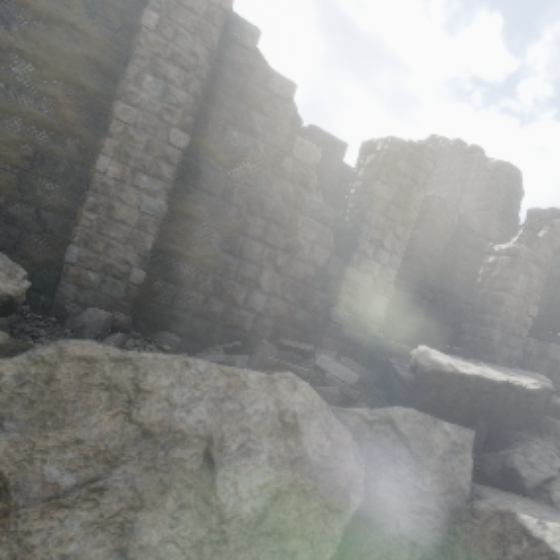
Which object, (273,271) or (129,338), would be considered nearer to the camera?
(129,338)

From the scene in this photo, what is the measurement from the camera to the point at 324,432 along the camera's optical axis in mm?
8939

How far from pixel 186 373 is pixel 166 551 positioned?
234cm

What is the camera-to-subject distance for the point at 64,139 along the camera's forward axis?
12329 millimetres

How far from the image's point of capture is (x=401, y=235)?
1474 centimetres

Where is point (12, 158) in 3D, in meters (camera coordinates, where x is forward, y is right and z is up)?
(12.00, -4.35, 1.89)

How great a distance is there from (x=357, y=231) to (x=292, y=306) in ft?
7.33

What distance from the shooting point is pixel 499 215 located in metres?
27.9

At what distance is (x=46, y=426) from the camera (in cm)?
804

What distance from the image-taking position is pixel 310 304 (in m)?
14.3

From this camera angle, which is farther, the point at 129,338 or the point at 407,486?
the point at 129,338

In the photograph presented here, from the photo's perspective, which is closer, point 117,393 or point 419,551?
point 117,393

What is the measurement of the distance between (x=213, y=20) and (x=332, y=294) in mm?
5744

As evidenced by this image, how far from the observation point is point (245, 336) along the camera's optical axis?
13.8 m

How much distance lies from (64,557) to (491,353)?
472 inches

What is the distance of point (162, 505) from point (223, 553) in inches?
38.2

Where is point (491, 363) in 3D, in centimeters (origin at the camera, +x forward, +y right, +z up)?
(1559, 551, -217)

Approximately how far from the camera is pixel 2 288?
960 centimetres

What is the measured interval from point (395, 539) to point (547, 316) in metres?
15.2

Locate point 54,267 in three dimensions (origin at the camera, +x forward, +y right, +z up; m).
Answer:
(12.29, -3.91, 0.10)

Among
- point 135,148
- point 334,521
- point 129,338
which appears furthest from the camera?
point 135,148

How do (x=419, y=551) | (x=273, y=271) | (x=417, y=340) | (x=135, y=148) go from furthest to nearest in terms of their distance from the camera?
(x=417, y=340) → (x=273, y=271) → (x=135, y=148) → (x=419, y=551)

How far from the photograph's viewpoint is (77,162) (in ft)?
40.6
